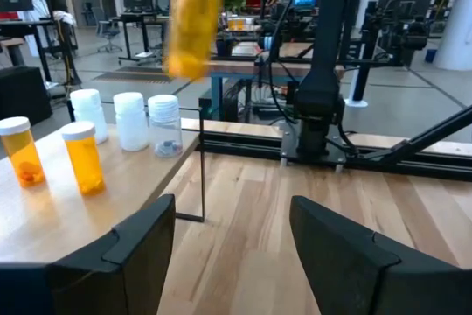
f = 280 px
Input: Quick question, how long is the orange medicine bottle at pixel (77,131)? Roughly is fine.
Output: approx. 3 inches
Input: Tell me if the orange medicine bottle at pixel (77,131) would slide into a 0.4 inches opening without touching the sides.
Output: no
